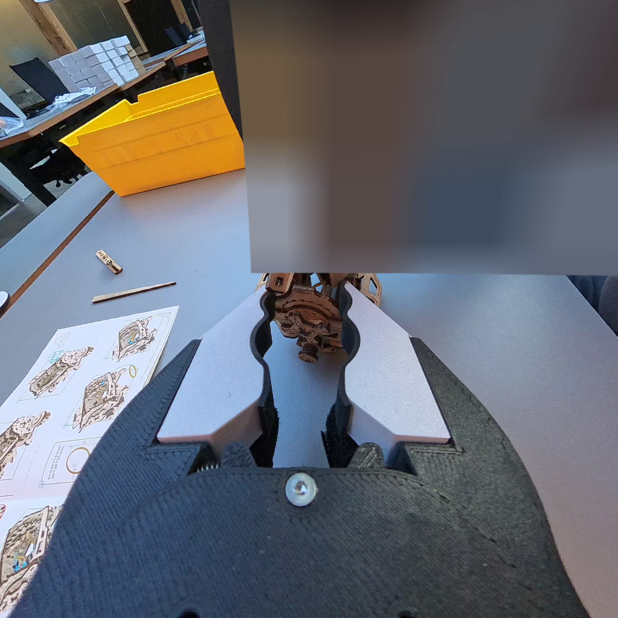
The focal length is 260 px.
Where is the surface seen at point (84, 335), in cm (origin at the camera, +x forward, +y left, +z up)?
(26.2, 22.7, -2.7)

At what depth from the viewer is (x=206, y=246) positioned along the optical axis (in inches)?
12.31

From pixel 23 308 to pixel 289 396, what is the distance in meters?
0.375

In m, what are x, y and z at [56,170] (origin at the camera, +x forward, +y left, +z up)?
(2.125, 2.072, 1.133)

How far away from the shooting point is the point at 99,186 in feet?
1.827

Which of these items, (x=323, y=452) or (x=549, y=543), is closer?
(x=549, y=543)

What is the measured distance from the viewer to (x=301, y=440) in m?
0.156

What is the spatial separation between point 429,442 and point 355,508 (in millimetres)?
25

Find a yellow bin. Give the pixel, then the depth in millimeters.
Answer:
(160, 140), 394 millimeters

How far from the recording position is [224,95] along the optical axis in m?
0.101

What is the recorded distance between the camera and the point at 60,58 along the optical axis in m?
2.147

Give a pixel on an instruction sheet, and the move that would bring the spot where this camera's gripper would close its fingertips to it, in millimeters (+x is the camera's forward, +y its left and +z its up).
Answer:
[83, 384], offset (66, 190, -78)

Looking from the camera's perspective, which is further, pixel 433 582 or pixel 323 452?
pixel 323 452

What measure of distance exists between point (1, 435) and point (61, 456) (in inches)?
2.84

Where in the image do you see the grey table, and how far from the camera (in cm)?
(173, 240), 33.9 cm

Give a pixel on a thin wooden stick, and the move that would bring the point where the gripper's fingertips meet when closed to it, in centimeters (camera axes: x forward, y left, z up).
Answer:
[134, 292], offset (13.2, 19.2, 0.4)

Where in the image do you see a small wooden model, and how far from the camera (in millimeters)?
(307, 321), 140 millimeters

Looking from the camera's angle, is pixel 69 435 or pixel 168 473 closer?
pixel 168 473

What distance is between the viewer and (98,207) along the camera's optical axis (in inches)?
19.16

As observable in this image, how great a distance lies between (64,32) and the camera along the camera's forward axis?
3.008 meters

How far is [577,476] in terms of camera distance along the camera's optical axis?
0.393 feet

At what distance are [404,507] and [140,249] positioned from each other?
400 millimetres
